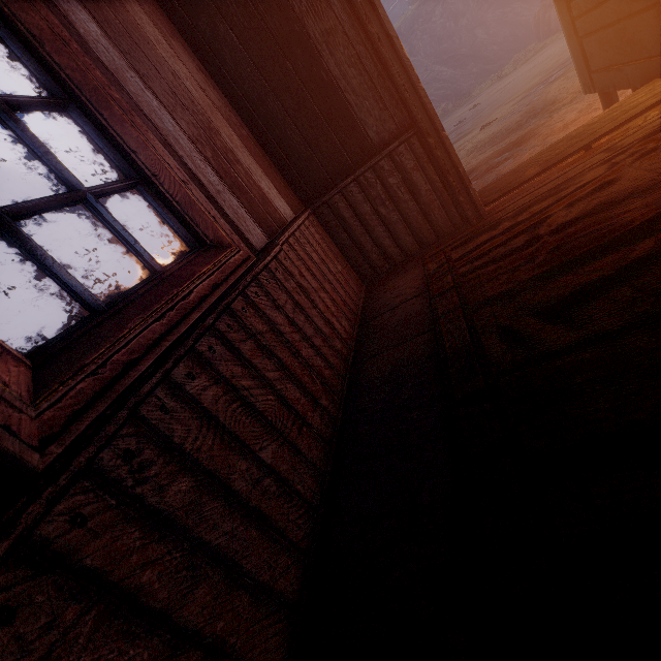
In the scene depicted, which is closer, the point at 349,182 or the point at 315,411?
the point at 315,411

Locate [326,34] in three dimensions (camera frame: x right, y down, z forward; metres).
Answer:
(-0.02, -1.93, 2.15)

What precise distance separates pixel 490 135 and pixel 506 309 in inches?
380

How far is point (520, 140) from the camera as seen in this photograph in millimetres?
7074

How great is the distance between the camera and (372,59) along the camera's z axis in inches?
85.9

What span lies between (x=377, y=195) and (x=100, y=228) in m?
36.4

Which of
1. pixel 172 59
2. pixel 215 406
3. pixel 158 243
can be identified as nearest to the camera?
pixel 215 406

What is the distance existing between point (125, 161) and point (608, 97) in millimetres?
4437

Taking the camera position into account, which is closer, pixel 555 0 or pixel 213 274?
pixel 213 274

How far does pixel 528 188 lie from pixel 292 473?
8.44ft

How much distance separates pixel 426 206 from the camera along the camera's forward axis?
2.57 metres

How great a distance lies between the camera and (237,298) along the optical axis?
145 cm

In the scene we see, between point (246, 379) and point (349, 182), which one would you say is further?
point (349, 182)

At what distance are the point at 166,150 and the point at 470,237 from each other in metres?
1.98

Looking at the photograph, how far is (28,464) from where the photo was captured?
0.65m

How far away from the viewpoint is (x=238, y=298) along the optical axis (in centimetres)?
146

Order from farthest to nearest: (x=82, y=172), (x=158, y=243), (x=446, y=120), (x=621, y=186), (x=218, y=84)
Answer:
1. (x=82, y=172)
2. (x=158, y=243)
3. (x=446, y=120)
4. (x=218, y=84)
5. (x=621, y=186)

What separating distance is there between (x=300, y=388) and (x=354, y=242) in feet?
5.49

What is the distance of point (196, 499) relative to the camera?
36.3 inches

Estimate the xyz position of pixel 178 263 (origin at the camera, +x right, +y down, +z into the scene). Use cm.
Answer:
(-61, -26, 131)

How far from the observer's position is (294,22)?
2146 millimetres

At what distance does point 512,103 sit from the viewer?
421 inches

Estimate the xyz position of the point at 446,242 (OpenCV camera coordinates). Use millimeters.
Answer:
(915, -696, 2604)
